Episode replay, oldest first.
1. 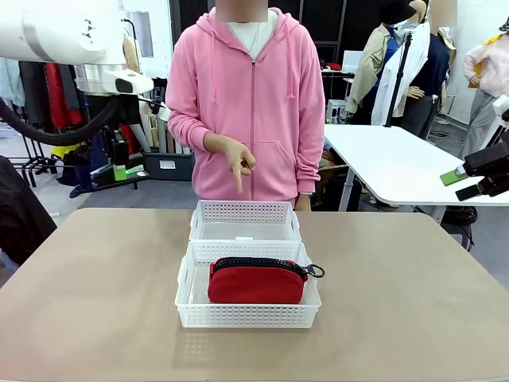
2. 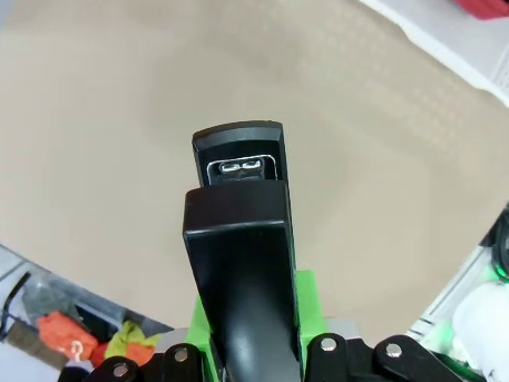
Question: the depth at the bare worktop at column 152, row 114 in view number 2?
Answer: 38.3 cm

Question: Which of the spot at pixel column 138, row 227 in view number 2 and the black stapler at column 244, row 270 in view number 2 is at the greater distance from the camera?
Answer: The spot at pixel column 138, row 227 in view number 2

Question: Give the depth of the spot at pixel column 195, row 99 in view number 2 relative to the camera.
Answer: 37.7 cm

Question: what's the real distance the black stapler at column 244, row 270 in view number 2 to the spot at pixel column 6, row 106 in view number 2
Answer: 39.7 cm

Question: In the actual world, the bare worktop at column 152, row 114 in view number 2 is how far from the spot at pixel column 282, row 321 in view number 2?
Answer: 31.0 cm

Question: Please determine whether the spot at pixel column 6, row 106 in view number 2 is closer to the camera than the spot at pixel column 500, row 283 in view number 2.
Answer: Yes

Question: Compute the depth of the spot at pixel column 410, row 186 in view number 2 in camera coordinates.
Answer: 41.2 cm

